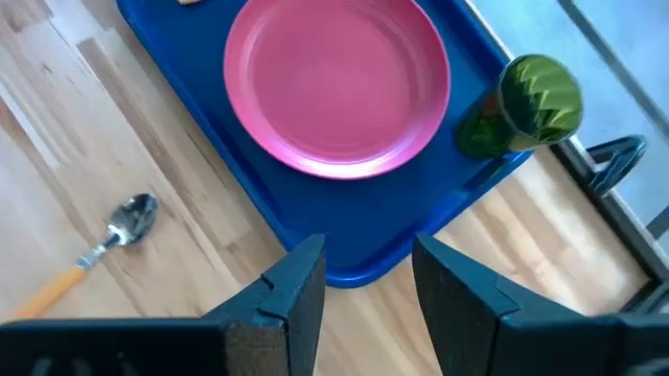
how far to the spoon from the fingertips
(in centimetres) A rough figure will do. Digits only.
32
